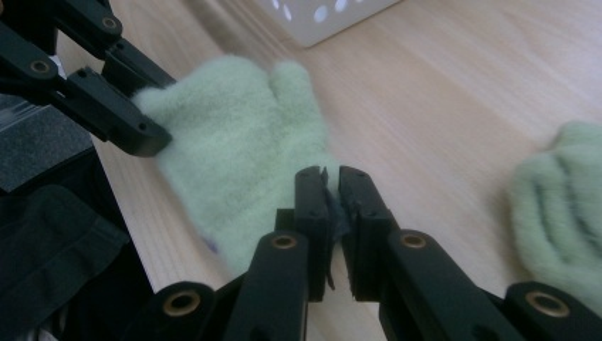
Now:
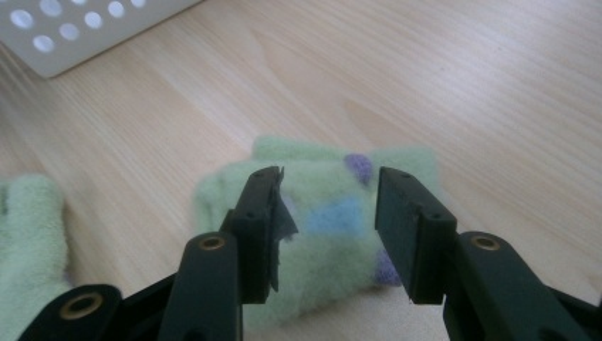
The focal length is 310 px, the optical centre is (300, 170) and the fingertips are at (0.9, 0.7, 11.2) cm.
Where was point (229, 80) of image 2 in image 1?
[491, 62]
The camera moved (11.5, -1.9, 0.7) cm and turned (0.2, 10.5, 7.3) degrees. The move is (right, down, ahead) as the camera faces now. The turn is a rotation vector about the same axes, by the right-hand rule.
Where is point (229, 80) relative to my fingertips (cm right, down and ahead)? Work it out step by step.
Same point in image 1: (491, 62)
Lens distortion: small
With the camera's turn undone = (491, 62) rotated by (-0.2, -10.5, -7.3) degrees = (406, 54)
Disparity in x = 406 - 229 = 177 px
Pixels from centre = 406 - 300 = 106 px
Depth = (focal length * move right - pixels from centre * move ahead) / disparity = (310 * 11.5 - 106 * 0.7) / 177 = (3565 - 74.2) / 177 = 3490.8 / 177 = 19.7 cm
Right of the camera = (x - centre x) * depth / focal length = (229 - 300) * 19.7 / 310 = -4.5 cm
Down from the camera = (y - centre y) * depth / focal length = (80 - 170) * 19.7 / 310 = -5.7 cm
From the fingertips = (right, down, depth) - fingertips = (-4.5, -5.7, 19.7) - (0.9, 0.7, 11.2) = (-5.4, -6.4, 8.5) cm
Between the fingers? no
